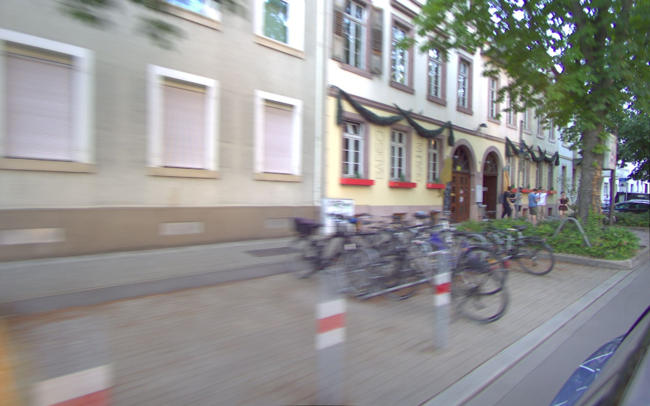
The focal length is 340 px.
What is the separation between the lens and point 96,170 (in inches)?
258

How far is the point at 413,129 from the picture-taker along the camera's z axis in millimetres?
13221

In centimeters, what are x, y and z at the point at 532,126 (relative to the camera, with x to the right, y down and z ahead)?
(1338, -442, 2127)

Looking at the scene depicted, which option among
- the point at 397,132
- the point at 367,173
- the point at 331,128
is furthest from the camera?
the point at 397,132

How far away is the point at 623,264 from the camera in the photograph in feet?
24.2

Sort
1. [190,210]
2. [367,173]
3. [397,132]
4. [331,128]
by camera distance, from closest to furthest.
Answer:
1. [190,210]
2. [331,128]
3. [367,173]
4. [397,132]

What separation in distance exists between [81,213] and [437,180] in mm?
12139

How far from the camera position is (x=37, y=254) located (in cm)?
597

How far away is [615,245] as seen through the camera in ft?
25.9

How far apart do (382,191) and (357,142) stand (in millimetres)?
1932

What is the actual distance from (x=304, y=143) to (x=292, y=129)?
529 mm

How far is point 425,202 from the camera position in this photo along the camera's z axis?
13.8 metres

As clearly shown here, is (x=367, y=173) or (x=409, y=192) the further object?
(x=409, y=192)

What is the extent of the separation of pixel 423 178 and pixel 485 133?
19.3ft

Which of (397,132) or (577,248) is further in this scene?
(397,132)

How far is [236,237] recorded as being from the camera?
8435 mm

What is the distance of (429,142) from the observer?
13.9m

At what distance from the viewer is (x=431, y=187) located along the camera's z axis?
14.1m

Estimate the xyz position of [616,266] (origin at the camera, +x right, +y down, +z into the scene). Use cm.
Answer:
(650, 143, 738)

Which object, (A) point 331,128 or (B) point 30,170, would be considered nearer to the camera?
(B) point 30,170

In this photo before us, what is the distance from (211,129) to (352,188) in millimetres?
4985

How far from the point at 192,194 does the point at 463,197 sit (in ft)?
43.3

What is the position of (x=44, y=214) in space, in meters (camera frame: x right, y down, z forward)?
(-4.95, 0.27, 6.04)
